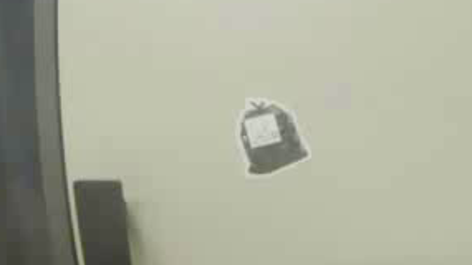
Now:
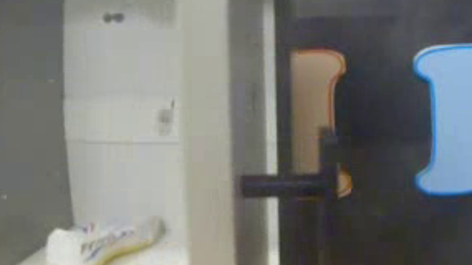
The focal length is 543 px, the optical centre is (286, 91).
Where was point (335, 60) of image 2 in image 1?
out of view
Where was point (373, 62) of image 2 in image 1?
out of view
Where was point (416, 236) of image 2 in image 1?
out of view
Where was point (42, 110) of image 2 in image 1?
hidden
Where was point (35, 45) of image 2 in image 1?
hidden
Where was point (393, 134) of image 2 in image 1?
out of view
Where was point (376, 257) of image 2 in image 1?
out of view
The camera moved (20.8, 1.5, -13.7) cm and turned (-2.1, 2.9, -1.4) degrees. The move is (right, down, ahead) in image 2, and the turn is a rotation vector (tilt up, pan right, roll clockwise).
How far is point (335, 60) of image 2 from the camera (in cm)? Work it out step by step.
In image 1: out of view, so can't triangulate
Depth by eye ≈ 102.6 cm
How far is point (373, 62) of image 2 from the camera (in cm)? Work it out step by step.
In image 1: out of view, so can't triangulate
Depth by eye ≈ 101.1 cm
